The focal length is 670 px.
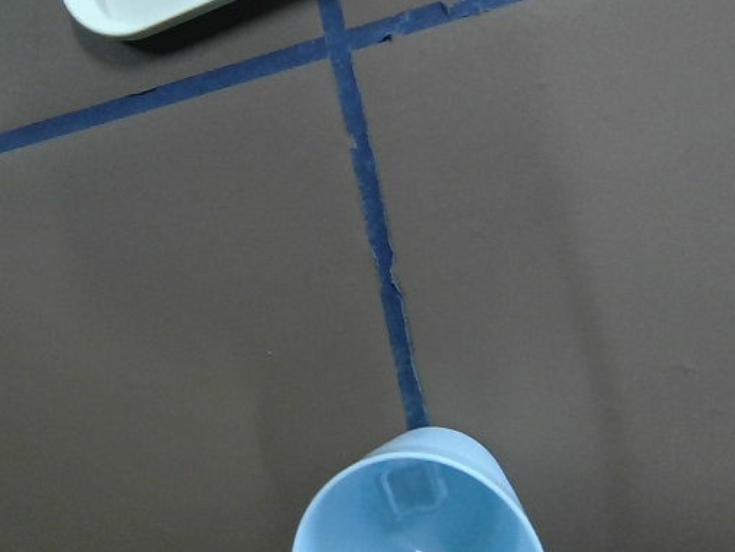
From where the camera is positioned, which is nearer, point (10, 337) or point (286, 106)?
point (286, 106)

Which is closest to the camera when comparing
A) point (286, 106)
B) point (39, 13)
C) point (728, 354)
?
point (728, 354)

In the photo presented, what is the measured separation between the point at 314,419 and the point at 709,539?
162 millimetres

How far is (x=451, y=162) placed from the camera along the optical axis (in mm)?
282

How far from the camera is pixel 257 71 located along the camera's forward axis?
0.298m

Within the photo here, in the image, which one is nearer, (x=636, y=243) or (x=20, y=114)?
(x=636, y=243)

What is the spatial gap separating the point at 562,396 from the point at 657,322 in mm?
47

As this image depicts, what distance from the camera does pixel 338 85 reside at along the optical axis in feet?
0.953

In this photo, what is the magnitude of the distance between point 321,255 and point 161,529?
5.76 inches

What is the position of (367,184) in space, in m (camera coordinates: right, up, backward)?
(0.000, 0.040, -0.288)

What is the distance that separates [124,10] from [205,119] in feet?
0.221

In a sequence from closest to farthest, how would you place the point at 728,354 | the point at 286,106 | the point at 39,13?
the point at 728,354 → the point at 286,106 → the point at 39,13

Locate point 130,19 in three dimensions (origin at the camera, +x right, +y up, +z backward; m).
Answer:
(-0.111, 0.120, -0.307)

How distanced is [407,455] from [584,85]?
0.166 meters

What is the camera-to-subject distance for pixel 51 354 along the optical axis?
31.8 cm

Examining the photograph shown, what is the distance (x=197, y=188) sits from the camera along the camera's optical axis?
11.95 inches

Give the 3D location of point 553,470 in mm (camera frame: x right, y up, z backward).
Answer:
(75, -78, -274)

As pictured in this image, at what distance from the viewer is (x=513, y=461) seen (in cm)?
27.7

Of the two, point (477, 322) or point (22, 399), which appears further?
point (22, 399)

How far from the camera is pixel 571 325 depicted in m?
0.273

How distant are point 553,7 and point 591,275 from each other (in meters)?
0.111

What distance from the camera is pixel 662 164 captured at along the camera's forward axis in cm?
26.6

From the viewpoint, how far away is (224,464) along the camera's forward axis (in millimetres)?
301
